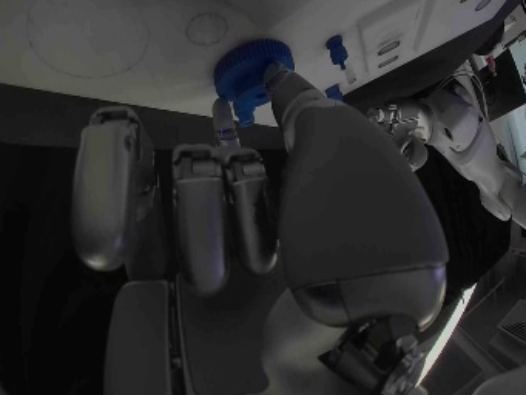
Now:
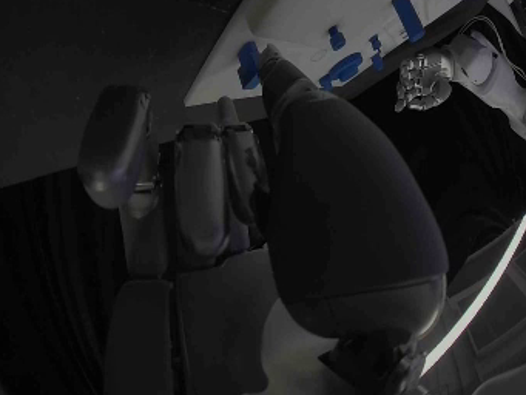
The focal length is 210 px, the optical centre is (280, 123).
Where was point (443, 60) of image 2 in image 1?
[420, 116]
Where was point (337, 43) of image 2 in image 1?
moved
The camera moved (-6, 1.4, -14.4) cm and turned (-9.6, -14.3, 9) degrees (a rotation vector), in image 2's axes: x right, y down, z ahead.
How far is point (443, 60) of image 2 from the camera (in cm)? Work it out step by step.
In image 1: (420, 116)
Lens distortion: too large to triangulate
Depth by eye ~ 39.8 cm
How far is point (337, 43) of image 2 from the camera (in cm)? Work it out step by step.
In image 1: it moved, so can't triangulate
Depth by eye ~ 18.4 cm
